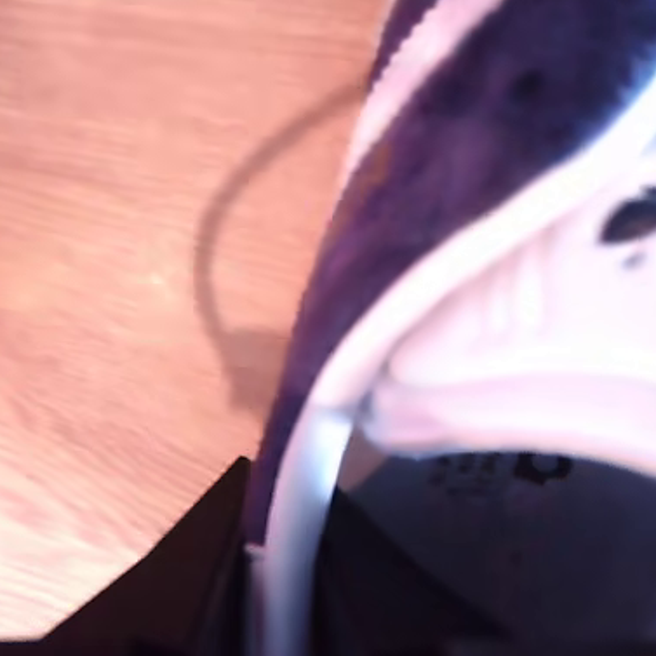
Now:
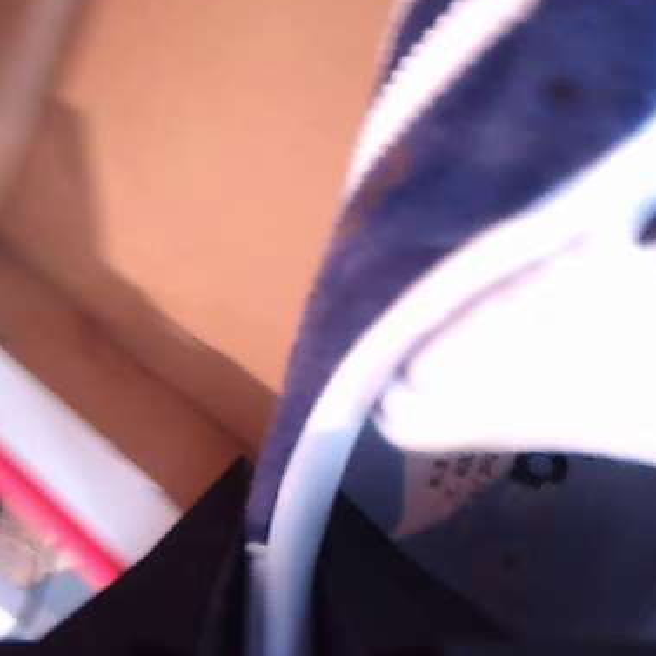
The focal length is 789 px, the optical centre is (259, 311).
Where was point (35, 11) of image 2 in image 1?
out of view
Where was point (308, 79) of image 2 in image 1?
out of view
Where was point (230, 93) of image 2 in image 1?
out of view
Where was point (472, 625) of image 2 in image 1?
on the gripper
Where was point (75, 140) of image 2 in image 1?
out of view
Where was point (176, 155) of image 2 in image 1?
out of view
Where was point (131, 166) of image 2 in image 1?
out of view
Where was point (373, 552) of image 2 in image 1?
on the gripper
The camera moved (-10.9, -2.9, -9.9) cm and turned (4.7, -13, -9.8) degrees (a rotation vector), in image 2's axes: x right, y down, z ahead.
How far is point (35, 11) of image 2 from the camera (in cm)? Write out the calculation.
In image 1: out of view, so can't triangulate
Depth by eye ≈ 34.4 cm
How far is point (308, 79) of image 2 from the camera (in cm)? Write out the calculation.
In image 1: out of view, so can't triangulate
Depth by eye ≈ 30.6 cm
